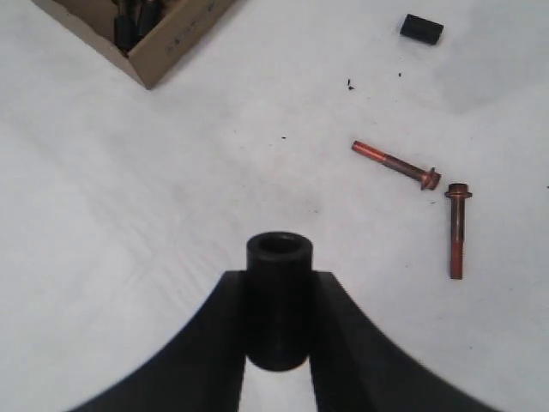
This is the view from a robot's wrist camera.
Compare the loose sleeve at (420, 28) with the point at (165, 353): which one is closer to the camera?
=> The point at (165, 353).
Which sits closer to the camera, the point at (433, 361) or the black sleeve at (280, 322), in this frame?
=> The black sleeve at (280, 322).
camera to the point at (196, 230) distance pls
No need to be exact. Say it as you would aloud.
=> Three hundred thirty-seven millimetres.
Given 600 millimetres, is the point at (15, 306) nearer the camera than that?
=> Yes.
